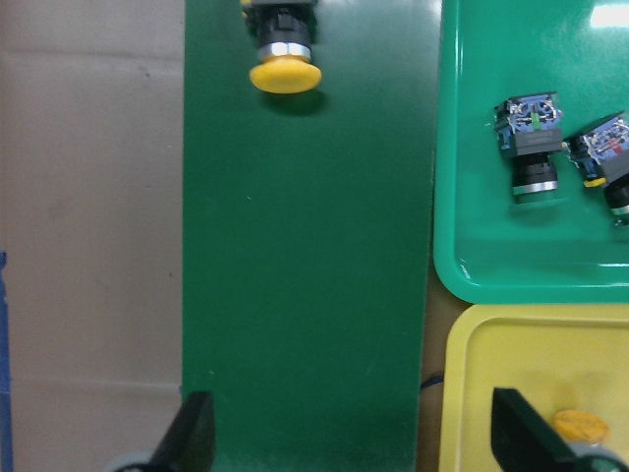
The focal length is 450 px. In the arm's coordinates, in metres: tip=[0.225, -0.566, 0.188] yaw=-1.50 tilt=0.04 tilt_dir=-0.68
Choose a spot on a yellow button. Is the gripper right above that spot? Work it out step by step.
Yellow button: pixel (285, 74)
Going straight down, the gripper lands at: (332, 318)
Error right in the image ≈ -0.024 m
Error up in the image ≈ 0.140 m
Image right, in the arm's axes = (cos(yaw), sin(yaw)) = (cos(-1.50), sin(-1.50)) = (0.071, -0.997)
Image up, in the arm's axes = (-sin(yaw), cos(yaw)) = (0.997, 0.071)
Move = error right × image right + error up × image up = -0.024 × (0.071, -0.997) + 0.140 × (0.997, 0.071) = (0.138, 0.034) m
Target = tip + move = (0.225, -0.566) + (0.138, 0.034) = (0.363, -0.532) m
Length of the move = √(0.138² + 0.034²) = 0.142 m
Lined up (within 0.02 m)? 0.142 ≥ 0.02, so no
